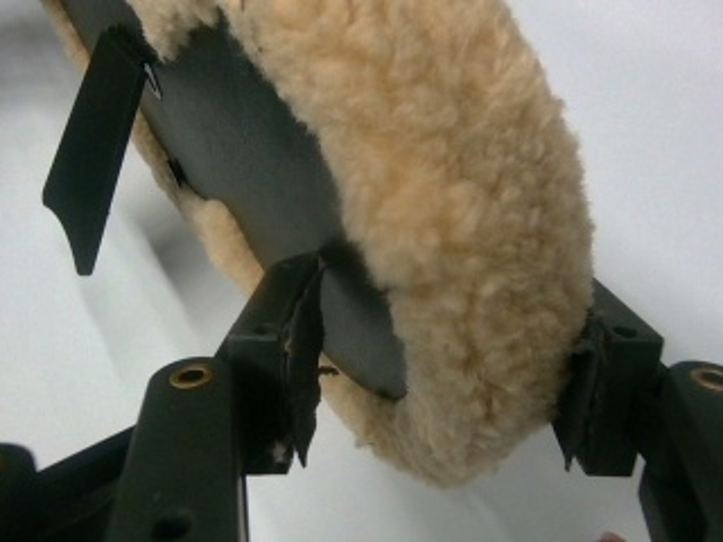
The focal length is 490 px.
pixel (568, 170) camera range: 68mm
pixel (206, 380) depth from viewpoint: 68mm
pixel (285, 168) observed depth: 99mm
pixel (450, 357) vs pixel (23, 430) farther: pixel (23, 430)
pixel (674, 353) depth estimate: 160mm
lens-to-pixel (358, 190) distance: 66mm
